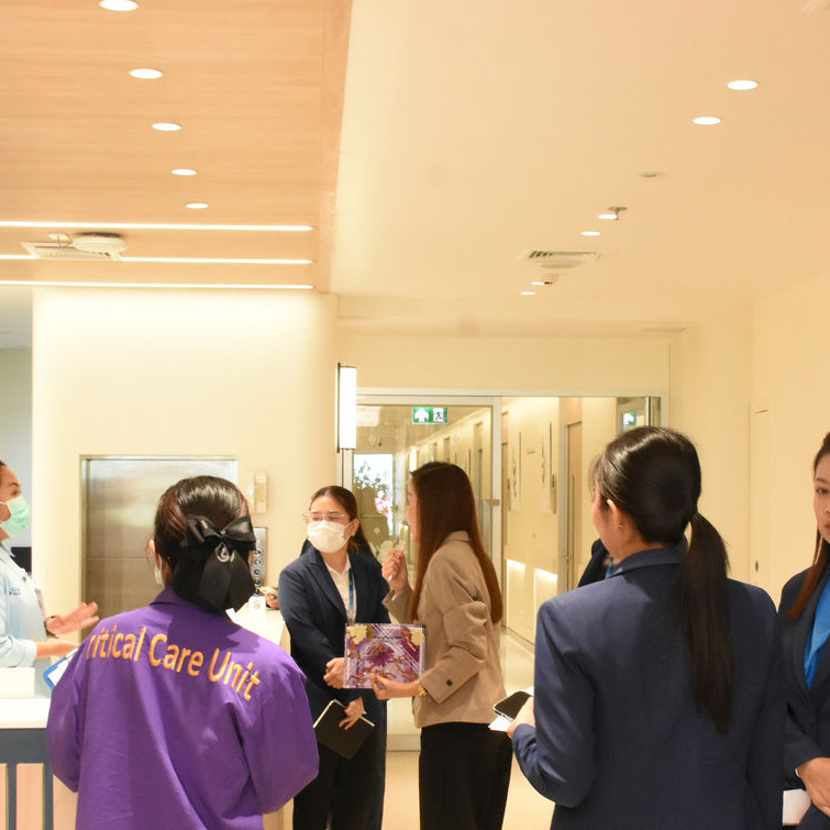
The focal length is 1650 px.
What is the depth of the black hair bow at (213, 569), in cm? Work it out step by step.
Edges: (208, 518), (208, 611)
True size ≈ 16.2 cm
Apparent size = 611 - 518 = 93 px
Depth = focal length · true size / apparent size = 1650 · 16.2 / 93 = 287.4 cm
